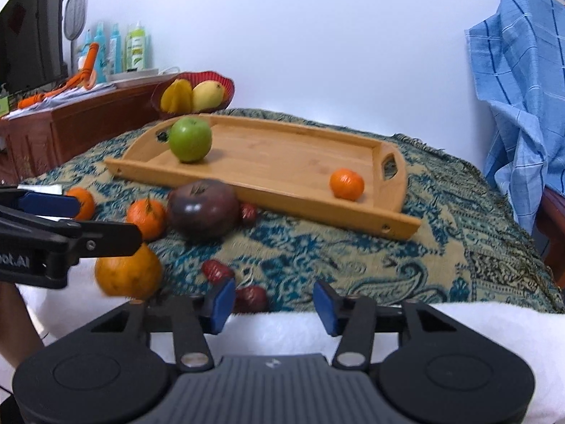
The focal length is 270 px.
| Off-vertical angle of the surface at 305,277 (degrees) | 90 degrees |
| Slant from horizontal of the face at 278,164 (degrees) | 3 degrees |
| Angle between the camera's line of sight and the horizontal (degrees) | 36 degrees |
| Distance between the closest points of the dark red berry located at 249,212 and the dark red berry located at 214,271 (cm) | 5.4 centimeters |
